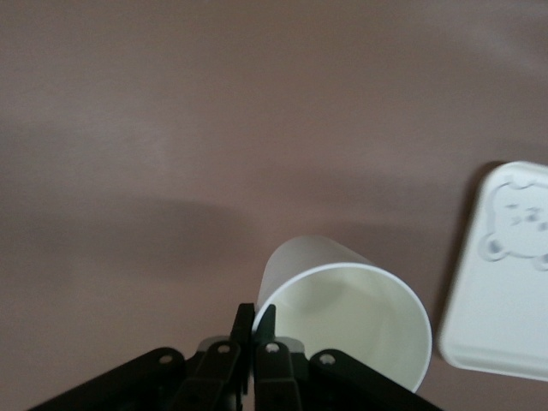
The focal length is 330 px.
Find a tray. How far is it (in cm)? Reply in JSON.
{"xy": [501, 274], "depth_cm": 34.6}
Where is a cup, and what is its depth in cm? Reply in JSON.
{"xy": [347, 308], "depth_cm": 21.3}
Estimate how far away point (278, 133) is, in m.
0.313
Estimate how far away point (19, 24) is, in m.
0.285
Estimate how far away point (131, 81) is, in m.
0.298
